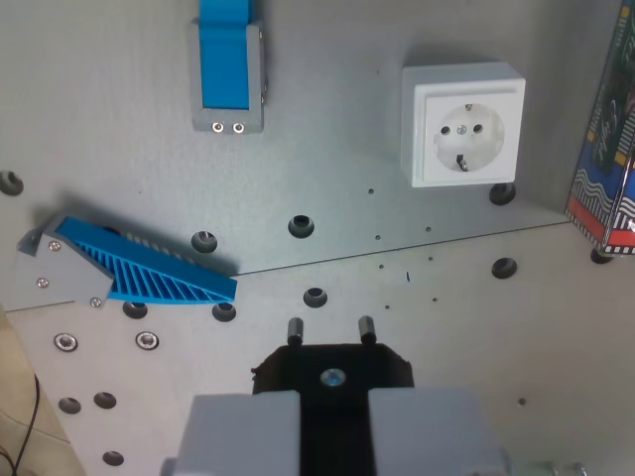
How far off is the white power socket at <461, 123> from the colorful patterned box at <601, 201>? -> approximately 0.100 metres
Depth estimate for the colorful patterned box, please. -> approximately 0.369 metres
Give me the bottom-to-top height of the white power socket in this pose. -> approximately 0.052 metres
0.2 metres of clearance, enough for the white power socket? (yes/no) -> yes
